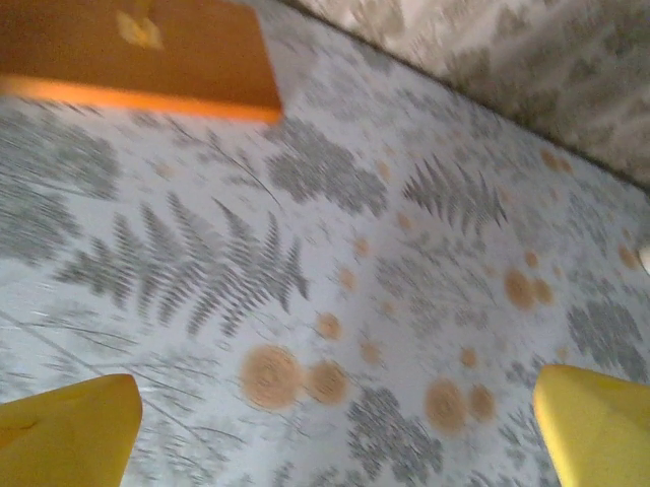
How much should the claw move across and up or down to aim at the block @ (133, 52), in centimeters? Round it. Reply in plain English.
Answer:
Go 14 cm left and 7 cm up.
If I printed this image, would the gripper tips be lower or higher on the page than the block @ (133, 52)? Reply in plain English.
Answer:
In the image, the gripper tips appear lower than the block @ (133, 52).
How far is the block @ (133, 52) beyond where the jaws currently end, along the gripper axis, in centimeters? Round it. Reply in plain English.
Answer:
Approx. 25 cm.
